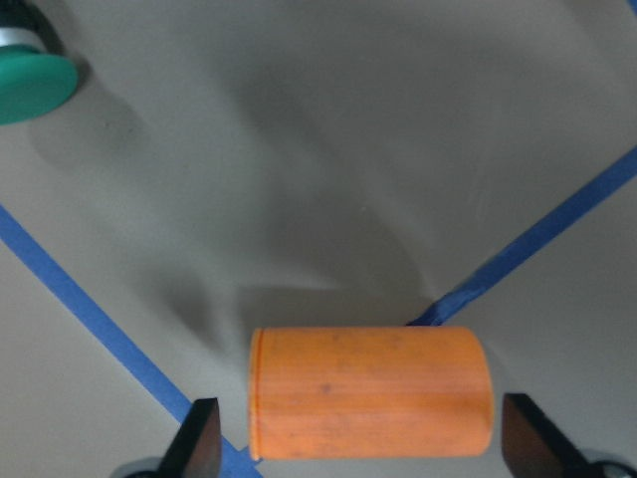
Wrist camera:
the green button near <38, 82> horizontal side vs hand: Left.
